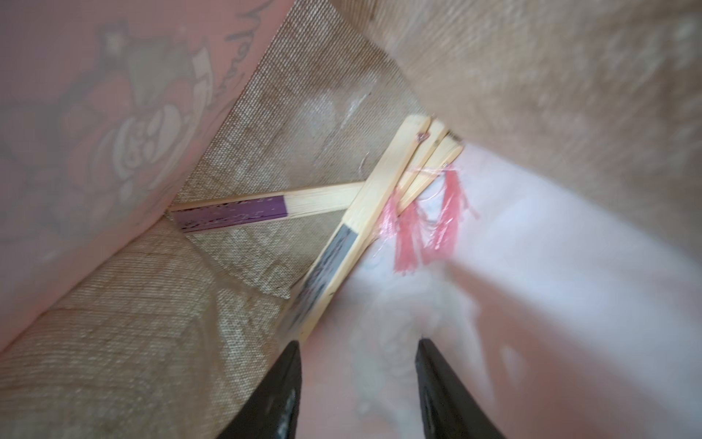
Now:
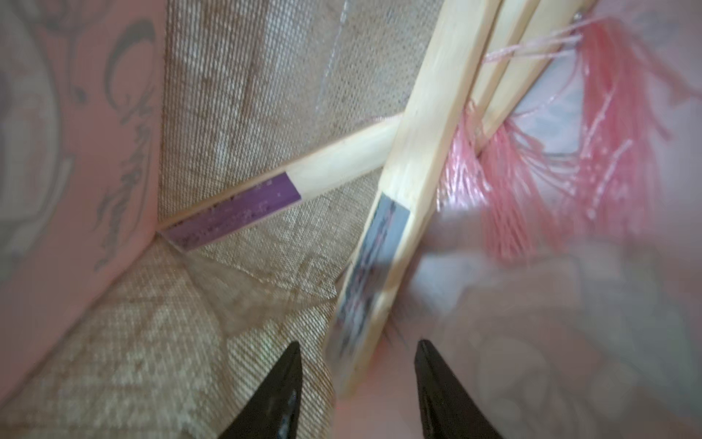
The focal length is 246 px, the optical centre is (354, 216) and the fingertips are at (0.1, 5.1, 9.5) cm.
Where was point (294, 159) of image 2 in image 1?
[291, 189]
